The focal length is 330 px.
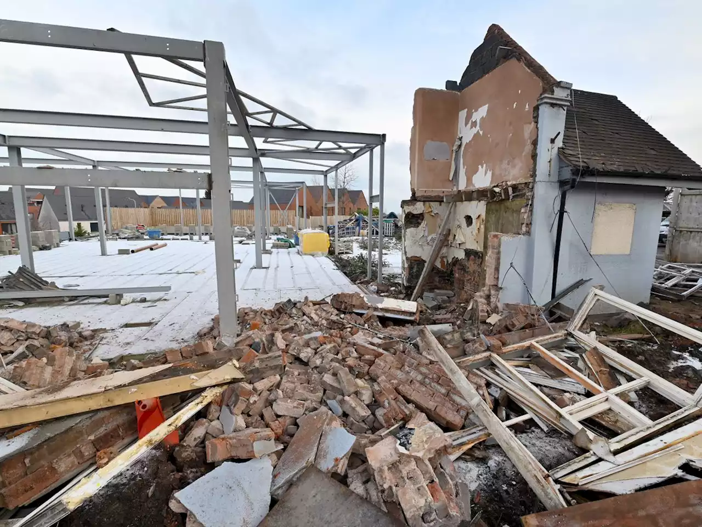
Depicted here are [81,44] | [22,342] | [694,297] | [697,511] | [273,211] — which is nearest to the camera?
[697,511]

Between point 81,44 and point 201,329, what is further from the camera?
point 201,329

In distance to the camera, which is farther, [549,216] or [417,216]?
[417,216]

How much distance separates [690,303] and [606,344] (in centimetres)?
500

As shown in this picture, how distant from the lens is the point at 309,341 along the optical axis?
3.93 metres

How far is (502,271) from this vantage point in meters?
5.78

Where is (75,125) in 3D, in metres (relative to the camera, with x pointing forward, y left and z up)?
(6.19, 5.18, 2.59)

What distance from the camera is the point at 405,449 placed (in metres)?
2.31

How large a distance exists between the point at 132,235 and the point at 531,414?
78.6 feet

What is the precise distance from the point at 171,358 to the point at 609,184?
7.24 metres

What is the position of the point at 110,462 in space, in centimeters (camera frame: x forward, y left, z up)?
(205, 150, -124)

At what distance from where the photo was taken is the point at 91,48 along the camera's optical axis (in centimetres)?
325

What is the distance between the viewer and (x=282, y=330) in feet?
15.3

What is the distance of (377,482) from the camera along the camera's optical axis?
206 cm

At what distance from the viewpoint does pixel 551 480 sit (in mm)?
2160

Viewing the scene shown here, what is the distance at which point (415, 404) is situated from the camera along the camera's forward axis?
2928 mm

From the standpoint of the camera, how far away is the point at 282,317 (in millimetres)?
5352

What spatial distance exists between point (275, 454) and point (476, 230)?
610 cm

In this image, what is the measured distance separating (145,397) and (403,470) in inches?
75.7

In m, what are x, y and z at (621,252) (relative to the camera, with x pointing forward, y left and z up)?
(6.20, -5.11, 0.20)

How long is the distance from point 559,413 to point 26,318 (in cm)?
787

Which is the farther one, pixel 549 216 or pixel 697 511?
pixel 549 216

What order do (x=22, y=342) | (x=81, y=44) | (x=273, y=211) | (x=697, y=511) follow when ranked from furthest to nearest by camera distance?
(x=273, y=211)
(x=22, y=342)
(x=81, y=44)
(x=697, y=511)
